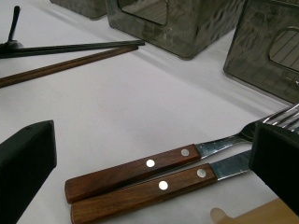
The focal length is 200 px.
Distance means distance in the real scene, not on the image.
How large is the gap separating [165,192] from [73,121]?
10.5 cm

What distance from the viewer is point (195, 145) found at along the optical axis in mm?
155

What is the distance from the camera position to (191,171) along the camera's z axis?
14.0 centimetres

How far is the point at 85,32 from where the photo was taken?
0.967 ft

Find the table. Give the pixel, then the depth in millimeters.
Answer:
(111,107), 192 millimeters

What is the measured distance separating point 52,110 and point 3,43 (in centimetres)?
18.1

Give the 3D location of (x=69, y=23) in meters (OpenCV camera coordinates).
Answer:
(-0.129, -0.143, 0.316)

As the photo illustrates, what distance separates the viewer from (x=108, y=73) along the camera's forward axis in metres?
0.228

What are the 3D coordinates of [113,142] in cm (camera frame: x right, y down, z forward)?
(-3.0, 2.5, 16.7)

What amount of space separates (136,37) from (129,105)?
0.124 meters

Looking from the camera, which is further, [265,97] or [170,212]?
[265,97]

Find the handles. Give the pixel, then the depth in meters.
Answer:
(139,176), 0.139 meters

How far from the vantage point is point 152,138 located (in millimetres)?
169

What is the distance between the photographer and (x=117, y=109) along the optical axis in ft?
0.626

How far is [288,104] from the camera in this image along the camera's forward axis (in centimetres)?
19.2

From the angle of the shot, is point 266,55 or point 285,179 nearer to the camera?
point 285,179

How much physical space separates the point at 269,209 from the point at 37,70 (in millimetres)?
255

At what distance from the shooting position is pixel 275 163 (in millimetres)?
81

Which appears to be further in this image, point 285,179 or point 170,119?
point 170,119
